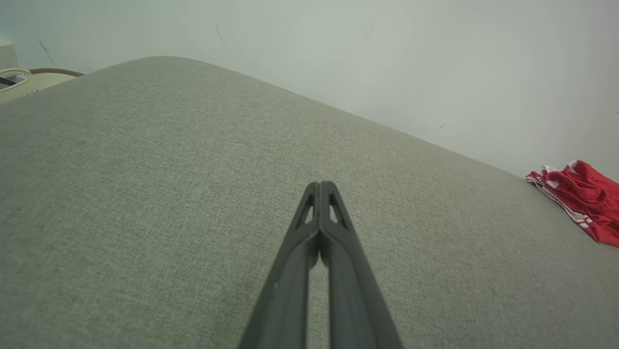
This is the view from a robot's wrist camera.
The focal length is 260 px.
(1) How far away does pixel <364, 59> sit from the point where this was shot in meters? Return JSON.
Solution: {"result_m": 0.546}
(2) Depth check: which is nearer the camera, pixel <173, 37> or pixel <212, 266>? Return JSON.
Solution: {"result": "pixel <212, 266>"}
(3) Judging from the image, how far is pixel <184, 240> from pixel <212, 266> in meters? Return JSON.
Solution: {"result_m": 0.026}
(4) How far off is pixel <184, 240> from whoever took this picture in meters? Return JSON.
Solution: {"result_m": 0.170}
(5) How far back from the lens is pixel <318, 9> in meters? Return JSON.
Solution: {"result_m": 0.510}
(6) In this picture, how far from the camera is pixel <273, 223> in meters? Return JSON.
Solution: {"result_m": 0.199}
